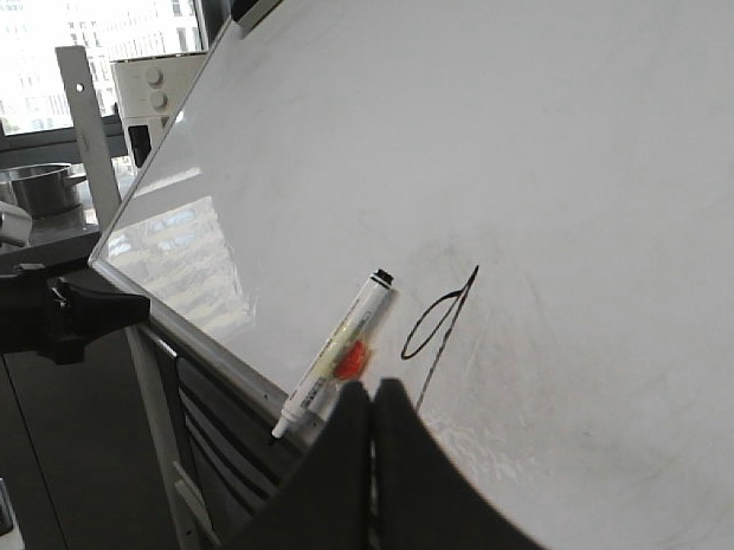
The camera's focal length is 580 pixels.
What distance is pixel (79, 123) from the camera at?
82.5 centimeters.
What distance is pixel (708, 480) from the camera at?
23.3 centimeters.
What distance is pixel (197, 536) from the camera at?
113.5 centimeters.
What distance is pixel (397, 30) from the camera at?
53.3 centimeters.
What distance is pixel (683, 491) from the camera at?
23.7 centimeters.
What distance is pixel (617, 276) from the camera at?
29.3 centimeters.
